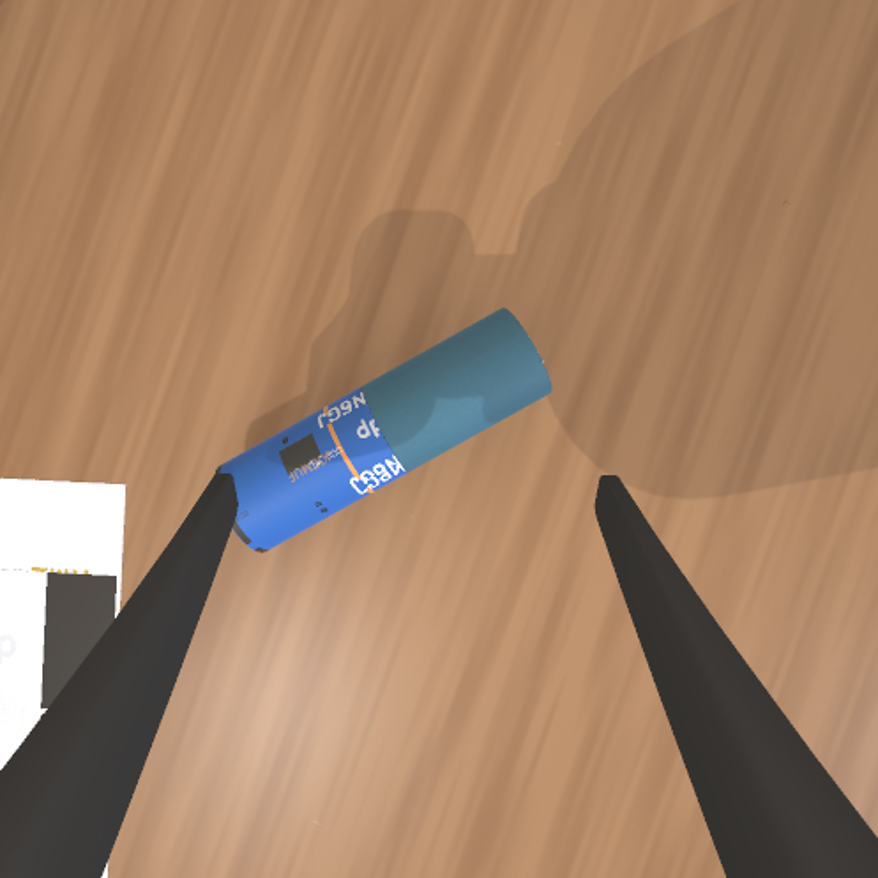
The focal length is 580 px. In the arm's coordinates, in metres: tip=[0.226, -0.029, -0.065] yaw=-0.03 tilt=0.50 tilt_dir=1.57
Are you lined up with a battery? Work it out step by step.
Battery: at (386, 430)
Going straight down, the gripper lands at: (419, 464)
Offset right in the image: about -0.006 m
Offset up in the image: about 0.010 m
Image right, in the arm's axes = (cos(yaw), sin(yaw)) = (cos(-0.03), sin(-0.03)) = (1.000, -0.030)
Image up, in the arm's axes = (-sin(yaw), cos(yaw)) = (0.030, 1.000)
Move = offset right * image right + offset up * image up = -0.006 * (1.000, -0.030) + 0.010 * (0.030, 1.000) = (-0.006, 0.010) m
New position = tip + move = (0.226, -0.029) + (-0.006, 0.010) = (0.220, -0.019) m
Distance to move = sqrt((-0.006)^2 + 0.010^2) = 0.012 m
Lined up (within 0.02 m)? 0.012 < 0.02, so yes
